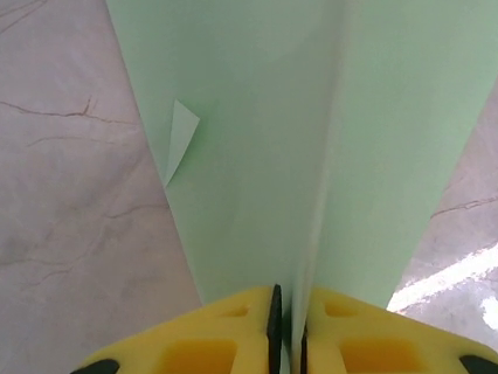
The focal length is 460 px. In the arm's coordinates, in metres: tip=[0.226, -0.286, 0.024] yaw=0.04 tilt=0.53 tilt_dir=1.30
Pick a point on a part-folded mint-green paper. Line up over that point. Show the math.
Part-folded mint-green paper: at (325, 6)
Where the gripper would land: (280, 299)
Gap right in the picture: about 0.011 m
Gap up in the picture: about 0.065 m
Picture right, in the arm's axes = (cos(yaw), sin(yaw)) = (cos(0.04), sin(0.04)) = (0.999, 0.040)
Picture up, in the arm's axes = (-sin(yaw), cos(yaw)) = (-0.040, 0.999)
Move = gap right * picture right + gap up * picture up = 0.011 * (0.999, 0.040) + 0.065 * (-0.040, 0.999) = (0.008, 0.065) m
Target = tip + move = (0.226, -0.286) + (0.008, 0.065) = (0.234, -0.221) m
Length of the move = sqrt(0.008^2 + 0.065^2) = 0.065 m
Already lined up (within 0.02 m)? 0.065 >= 0.02, so no
